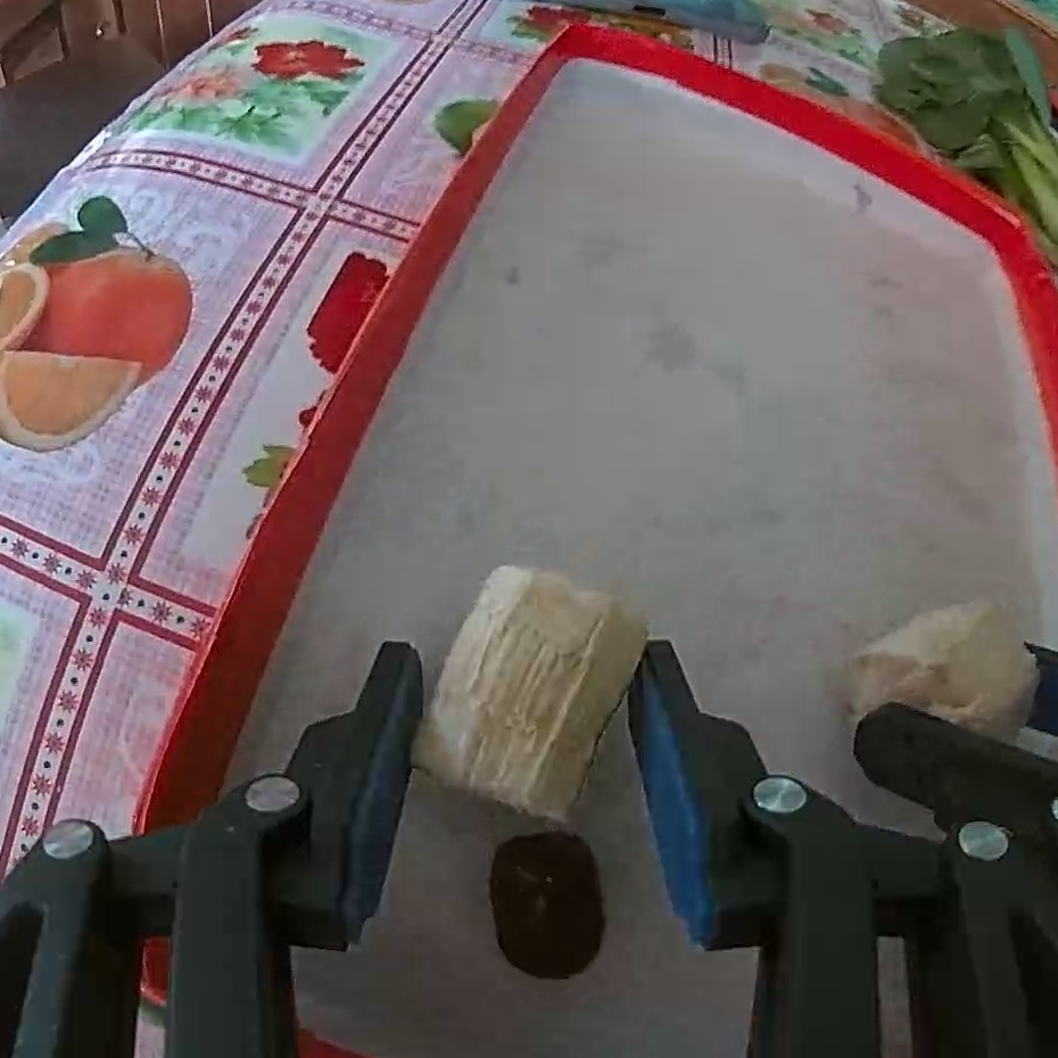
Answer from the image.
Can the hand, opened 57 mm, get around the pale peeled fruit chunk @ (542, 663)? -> Yes
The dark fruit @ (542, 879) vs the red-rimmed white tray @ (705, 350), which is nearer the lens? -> the dark fruit
